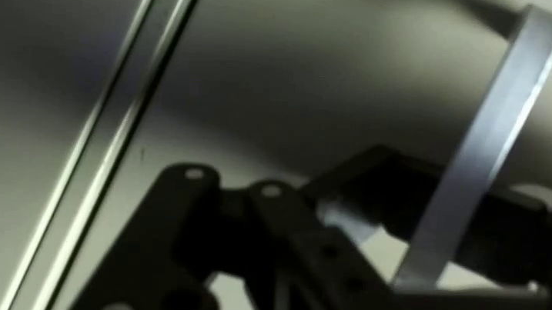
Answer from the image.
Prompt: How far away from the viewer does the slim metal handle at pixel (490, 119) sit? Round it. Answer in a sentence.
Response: The slim metal handle at pixel (490, 119) sits 13 cm from the camera.

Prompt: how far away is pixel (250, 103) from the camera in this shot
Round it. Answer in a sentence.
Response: The range from the camera to pixel (250, 103) is 18 cm.

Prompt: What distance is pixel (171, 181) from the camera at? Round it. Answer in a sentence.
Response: Measured from the camera, pixel (171, 181) is 13 cm away.

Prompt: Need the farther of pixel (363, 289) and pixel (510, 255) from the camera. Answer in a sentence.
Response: Depth comparison of pixel (363, 289) and pixel (510, 255): the farther is pixel (510, 255).

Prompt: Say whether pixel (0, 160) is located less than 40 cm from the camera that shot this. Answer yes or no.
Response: yes

